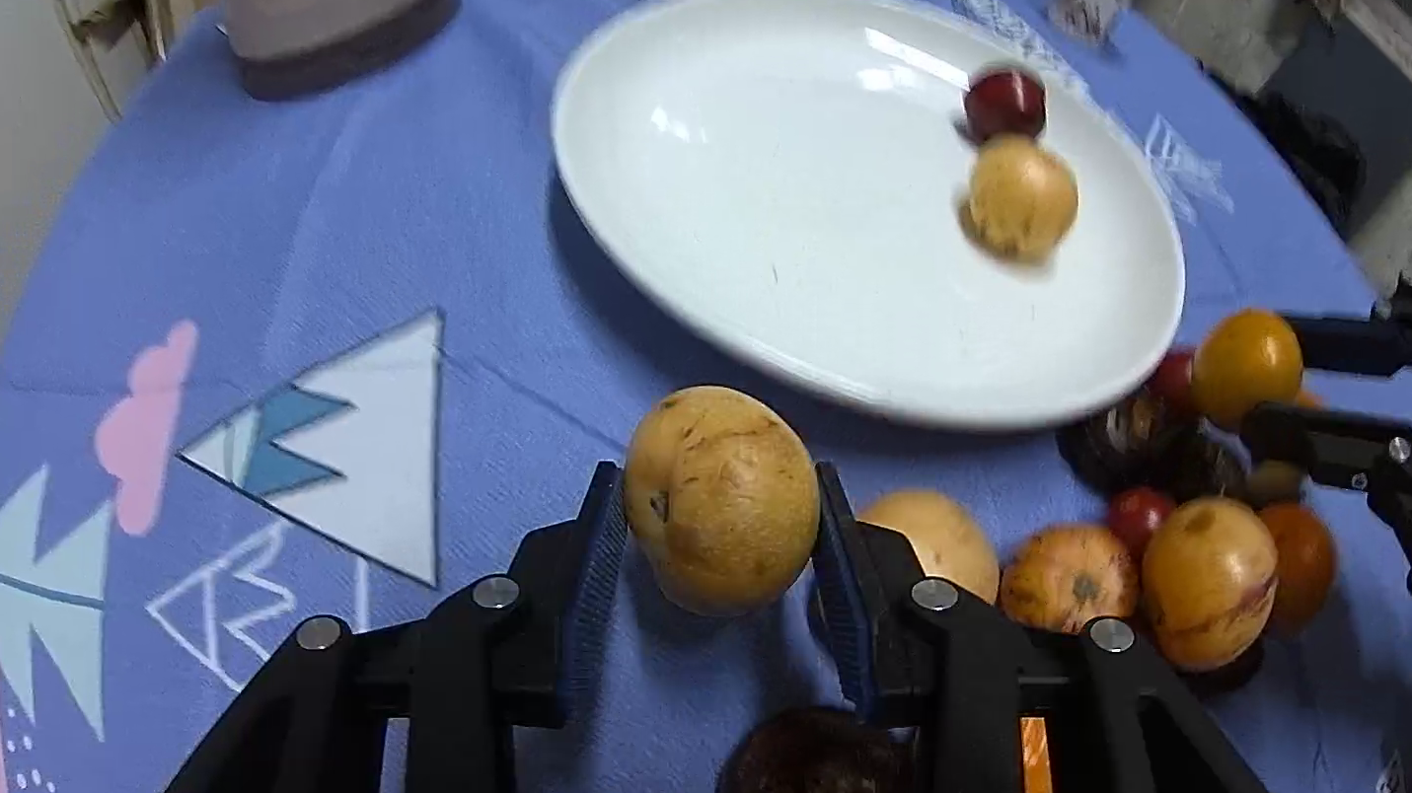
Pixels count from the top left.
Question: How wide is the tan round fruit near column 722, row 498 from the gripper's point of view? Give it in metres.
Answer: My estimate is 0.036 m.

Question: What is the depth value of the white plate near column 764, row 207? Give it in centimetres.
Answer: Roughly 21.8 cm.

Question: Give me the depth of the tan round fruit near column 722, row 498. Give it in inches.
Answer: It's about 3.8 in away.

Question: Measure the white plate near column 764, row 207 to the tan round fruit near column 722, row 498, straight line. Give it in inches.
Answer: About 5.6 in.

